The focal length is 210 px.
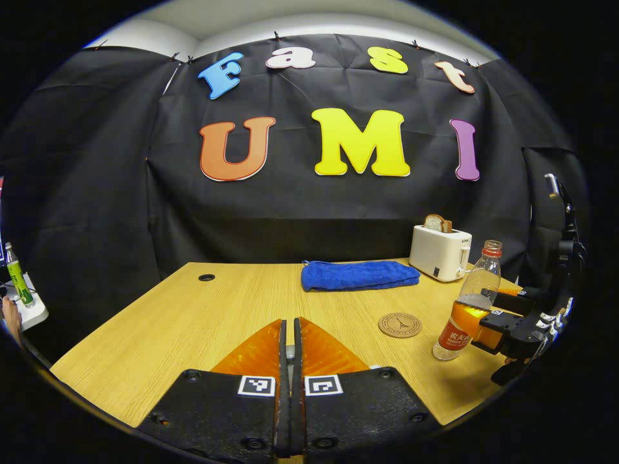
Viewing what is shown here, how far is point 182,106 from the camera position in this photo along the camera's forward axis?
64.3 cm

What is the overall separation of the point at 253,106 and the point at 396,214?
2.382 ft

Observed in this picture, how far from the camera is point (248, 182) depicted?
0.683 meters

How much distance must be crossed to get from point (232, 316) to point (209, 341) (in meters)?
0.099

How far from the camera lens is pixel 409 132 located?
0.632m

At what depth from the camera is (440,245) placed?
517 mm

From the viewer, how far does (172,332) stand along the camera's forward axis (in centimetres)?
27.9

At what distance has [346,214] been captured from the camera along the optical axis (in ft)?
2.238

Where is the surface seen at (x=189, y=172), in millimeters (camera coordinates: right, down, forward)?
(-460, -270, 675)

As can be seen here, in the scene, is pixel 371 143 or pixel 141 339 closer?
pixel 141 339

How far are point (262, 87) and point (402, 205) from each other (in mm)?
785

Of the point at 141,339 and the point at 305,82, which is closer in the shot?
the point at 141,339

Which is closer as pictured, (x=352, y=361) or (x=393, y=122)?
(x=352, y=361)

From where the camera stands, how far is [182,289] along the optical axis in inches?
18.42

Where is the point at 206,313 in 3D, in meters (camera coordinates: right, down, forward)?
(-0.218, 0.199, 0.368)

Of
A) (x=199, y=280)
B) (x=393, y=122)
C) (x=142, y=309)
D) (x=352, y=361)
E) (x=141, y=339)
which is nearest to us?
(x=352, y=361)

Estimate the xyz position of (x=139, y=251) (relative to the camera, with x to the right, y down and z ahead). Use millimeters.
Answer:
(-686, 88, 625)

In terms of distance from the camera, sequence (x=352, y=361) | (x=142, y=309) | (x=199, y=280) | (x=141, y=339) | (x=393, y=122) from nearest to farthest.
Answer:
(x=352, y=361) < (x=141, y=339) < (x=142, y=309) < (x=199, y=280) < (x=393, y=122)

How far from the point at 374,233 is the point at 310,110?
0.567 m

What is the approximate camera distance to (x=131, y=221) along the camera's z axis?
589 millimetres

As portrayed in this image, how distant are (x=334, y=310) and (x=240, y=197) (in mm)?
520

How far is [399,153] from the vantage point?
648 millimetres

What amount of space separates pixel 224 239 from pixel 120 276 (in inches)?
18.91
